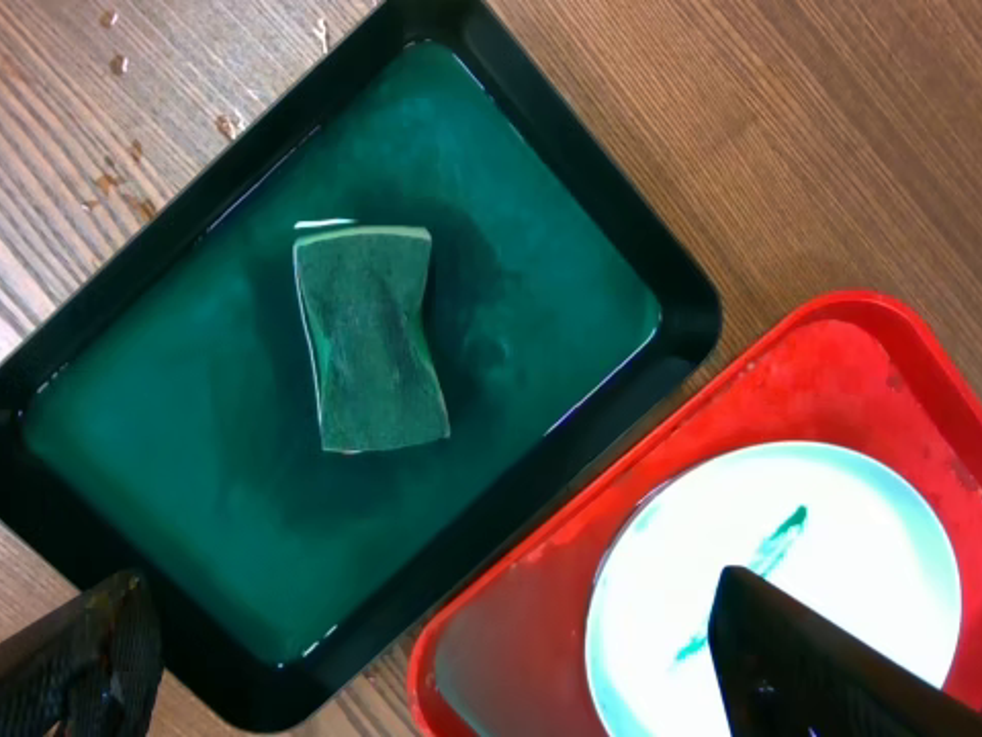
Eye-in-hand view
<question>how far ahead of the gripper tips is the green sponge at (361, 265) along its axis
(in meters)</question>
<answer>Estimated 0.179 m.</answer>
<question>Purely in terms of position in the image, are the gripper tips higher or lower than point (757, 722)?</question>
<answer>In the image, the gripper tips appear higher than point (757, 722).</answer>
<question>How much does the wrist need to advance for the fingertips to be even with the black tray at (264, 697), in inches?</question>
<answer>It's 5.2 in.</answer>
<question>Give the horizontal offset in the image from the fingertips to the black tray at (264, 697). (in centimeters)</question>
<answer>Maybe 7.7 cm left.</answer>
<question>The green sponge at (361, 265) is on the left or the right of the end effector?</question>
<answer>From what I can see, left.</answer>
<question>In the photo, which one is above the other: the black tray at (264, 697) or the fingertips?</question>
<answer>The fingertips appear above the black tray at (264, 697) in the photo.</answer>
